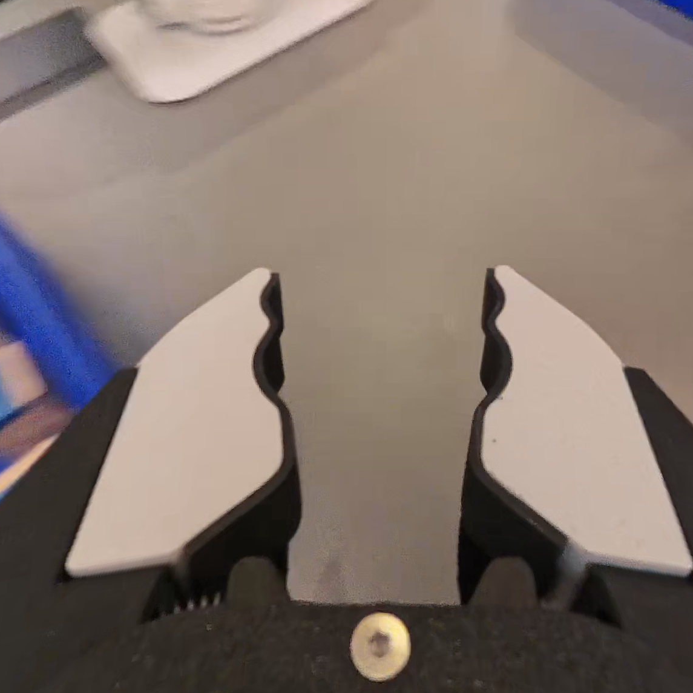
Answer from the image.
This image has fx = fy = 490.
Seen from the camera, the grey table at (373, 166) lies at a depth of 340 mm.
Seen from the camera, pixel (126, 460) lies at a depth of 78 mm.
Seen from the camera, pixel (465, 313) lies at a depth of 284 mm.
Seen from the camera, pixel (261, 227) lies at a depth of 333 mm.
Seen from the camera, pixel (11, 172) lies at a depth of 393 mm.
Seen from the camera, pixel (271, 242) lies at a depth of 327 mm.
